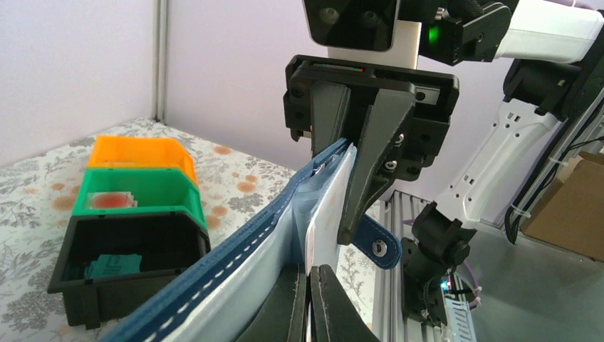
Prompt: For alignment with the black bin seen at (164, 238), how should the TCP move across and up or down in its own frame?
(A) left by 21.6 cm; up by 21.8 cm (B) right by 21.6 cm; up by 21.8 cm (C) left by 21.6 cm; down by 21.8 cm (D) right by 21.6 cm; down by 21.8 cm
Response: C

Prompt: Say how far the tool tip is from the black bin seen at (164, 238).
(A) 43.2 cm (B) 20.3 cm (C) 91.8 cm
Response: A

